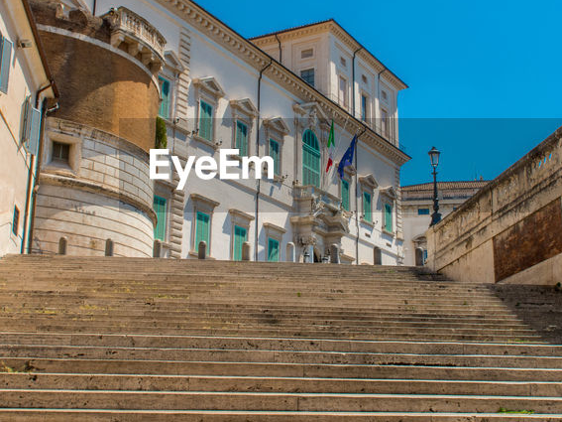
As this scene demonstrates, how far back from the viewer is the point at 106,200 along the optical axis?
89.6 feet

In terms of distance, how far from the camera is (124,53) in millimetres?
28478

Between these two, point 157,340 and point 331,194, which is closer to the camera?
point 157,340

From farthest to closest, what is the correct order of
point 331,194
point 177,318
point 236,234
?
1. point 331,194
2. point 236,234
3. point 177,318

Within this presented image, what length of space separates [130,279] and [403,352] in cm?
753

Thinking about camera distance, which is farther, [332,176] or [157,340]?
[332,176]

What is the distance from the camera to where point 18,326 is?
10.2 meters

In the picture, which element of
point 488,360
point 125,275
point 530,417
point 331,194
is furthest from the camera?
point 331,194

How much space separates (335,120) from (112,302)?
116 ft

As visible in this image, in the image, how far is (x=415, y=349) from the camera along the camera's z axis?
912cm

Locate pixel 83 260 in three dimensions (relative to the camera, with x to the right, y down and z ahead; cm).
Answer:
(-403, 100, 1799)

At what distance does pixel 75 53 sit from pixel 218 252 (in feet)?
38.6

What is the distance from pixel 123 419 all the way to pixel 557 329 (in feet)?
25.7

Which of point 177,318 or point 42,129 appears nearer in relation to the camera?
point 177,318

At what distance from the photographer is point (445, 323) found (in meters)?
12.3

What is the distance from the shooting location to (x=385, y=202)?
170 feet

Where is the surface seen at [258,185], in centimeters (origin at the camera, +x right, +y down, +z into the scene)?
(-102, -118, 3920)

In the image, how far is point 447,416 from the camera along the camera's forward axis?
6.52m

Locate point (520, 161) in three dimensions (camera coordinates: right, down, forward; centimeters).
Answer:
(531, -110, 1899)

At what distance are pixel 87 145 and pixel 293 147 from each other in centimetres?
1733

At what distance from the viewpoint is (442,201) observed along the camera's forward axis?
6575cm

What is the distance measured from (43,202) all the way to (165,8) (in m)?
12.4

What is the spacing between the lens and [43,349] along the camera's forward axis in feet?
25.6
